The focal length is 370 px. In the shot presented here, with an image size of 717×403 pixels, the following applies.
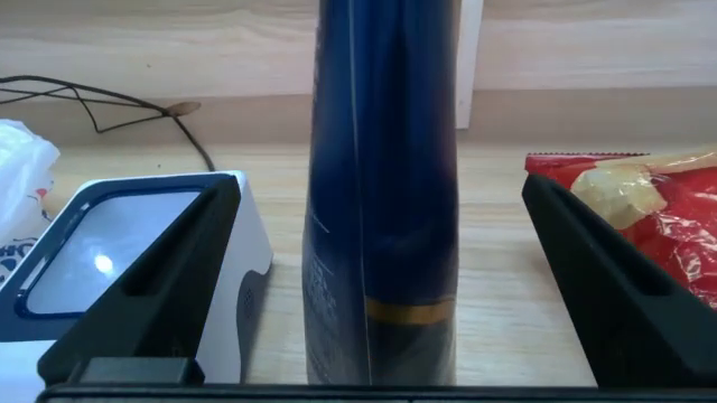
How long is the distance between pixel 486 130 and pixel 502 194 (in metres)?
0.104

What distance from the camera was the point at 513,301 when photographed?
0.203 metres

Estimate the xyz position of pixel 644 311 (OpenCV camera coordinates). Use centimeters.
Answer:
(5.5, 2.1, 7.1)

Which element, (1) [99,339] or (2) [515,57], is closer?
(1) [99,339]

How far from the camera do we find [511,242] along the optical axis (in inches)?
9.33

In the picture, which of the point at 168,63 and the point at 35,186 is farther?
the point at 168,63

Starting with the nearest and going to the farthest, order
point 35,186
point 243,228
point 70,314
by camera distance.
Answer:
1. point 70,314
2. point 243,228
3. point 35,186

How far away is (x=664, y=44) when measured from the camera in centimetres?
37.6

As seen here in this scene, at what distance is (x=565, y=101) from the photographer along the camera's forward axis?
0.391m

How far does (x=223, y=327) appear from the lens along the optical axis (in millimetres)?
155

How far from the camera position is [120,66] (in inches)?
18.91

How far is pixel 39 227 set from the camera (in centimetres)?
25.8

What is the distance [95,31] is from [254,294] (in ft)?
1.504

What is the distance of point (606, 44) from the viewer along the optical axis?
38.3 cm

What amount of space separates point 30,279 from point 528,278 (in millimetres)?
247

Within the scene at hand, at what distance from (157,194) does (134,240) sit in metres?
0.031

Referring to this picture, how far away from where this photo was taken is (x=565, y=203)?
0.340 ft

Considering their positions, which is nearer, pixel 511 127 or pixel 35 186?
pixel 35 186

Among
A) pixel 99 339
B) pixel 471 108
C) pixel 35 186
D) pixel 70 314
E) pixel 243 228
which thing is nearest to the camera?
pixel 99 339

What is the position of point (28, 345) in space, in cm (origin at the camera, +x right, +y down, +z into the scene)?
(-12.1, 5.2, 13.5)

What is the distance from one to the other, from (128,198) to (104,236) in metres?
0.026

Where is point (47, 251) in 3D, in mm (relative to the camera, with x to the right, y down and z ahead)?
(-144, 22, 170)

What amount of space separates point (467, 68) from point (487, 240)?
17.8cm
